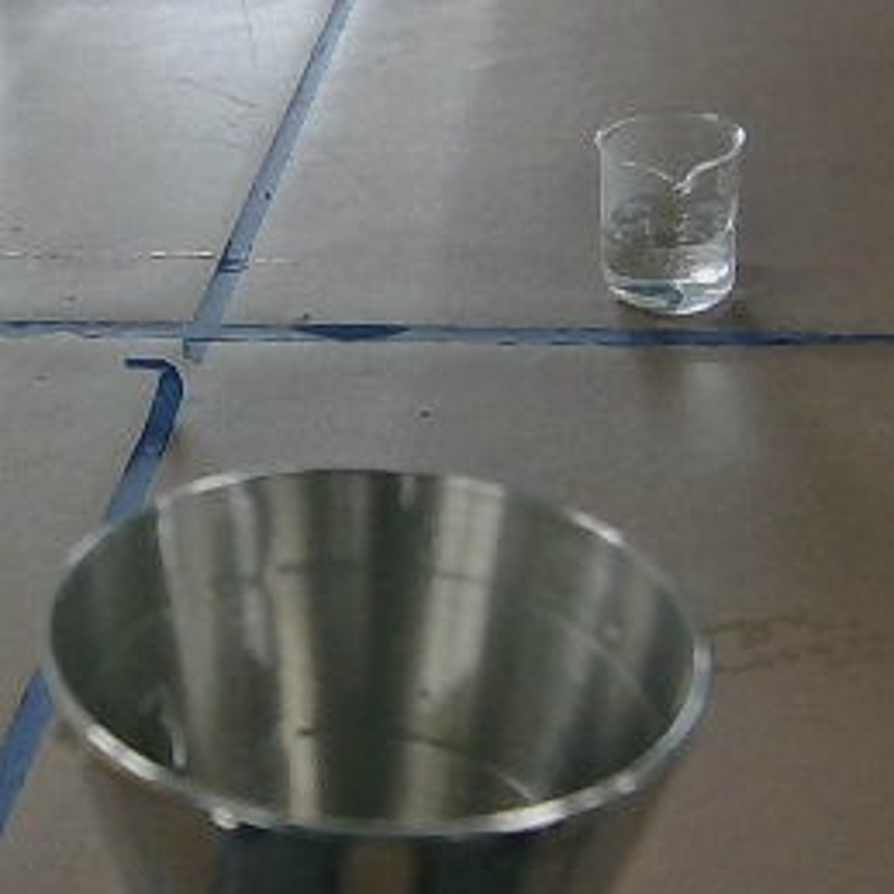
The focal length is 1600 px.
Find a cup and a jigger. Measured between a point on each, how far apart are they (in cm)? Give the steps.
Cup: pixel (671, 167), depth ≈ 56.9 cm
Jigger: pixel (422, 875), depth ≈ 16.3 cm
Gap in the image plane ≈ 17.4 cm
Depth gap = 56.9 − 16.3 = 40.6 cm
Total distance = √(gap in the image plane² + depth gap²) = √(17.4² + 40.6²) = 44.2 cm
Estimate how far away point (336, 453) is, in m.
0.52
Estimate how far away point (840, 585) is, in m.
0.44
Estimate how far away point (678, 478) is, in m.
0.48
